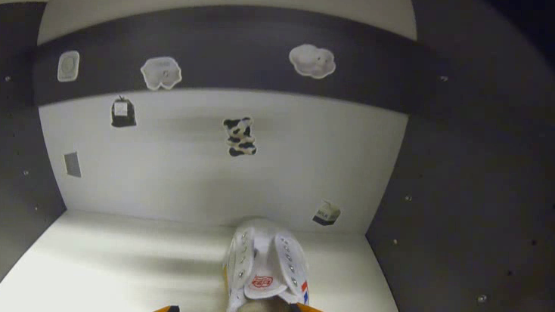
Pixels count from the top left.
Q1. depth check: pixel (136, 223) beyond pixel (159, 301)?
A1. Yes

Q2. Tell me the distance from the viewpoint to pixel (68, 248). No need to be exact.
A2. I'd say 210 millimeters.

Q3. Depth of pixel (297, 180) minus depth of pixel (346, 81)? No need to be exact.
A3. 44 millimeters behind.

